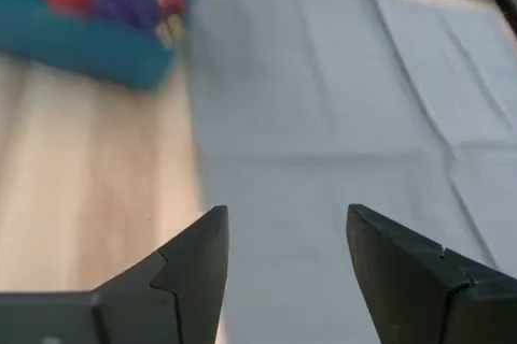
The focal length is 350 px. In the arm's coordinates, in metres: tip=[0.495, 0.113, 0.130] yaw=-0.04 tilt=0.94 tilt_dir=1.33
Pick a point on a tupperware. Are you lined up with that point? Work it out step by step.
Tupperware: at (51, 16)
Spot straight below the gripper: (211, 297)
Gap right in the image ≈ -0.133 m
Gap up in the image ≈ 0.168 m
Image right, in the arm's axes = (cos(yaw), sin(yaw)) = (cos(-0.04), sin(-0.04)) = (0.999, -0.040)
Image up, in the arm's axes = (-sin(yaw), cos(yaw)) = (0.040, 0.999)
Move = gap right × image right + gap up × image up = -0.133 × (0.999, -0.040) + 0.168 × (0.040, 0.999) = (-0.126, 0.173) m
Target = tip + move = (0.495, 0.113) + (-0.126, 0.173) = (0.369, 0.286) m
Distance to move = √((-0.126)² + 0.173²) = 0.214 m
Lined up (within 0.02 m)? 0.214 ≥ 0.02, so no
